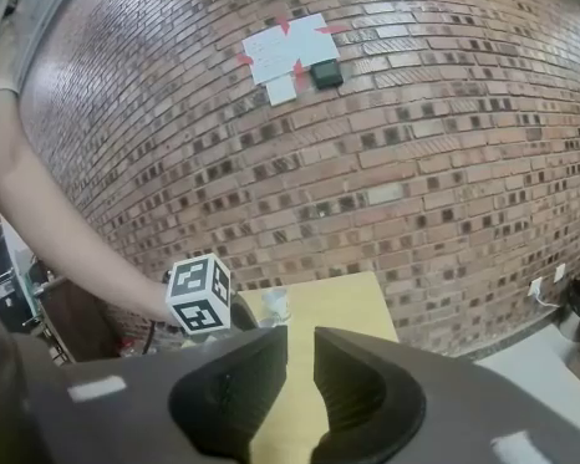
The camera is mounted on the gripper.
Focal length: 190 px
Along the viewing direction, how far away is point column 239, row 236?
72.1 cm
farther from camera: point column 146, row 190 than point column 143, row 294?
Yep
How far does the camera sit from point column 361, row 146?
54.2 cm
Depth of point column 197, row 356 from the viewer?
6.6 cm
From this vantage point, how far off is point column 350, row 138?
54.3 cm
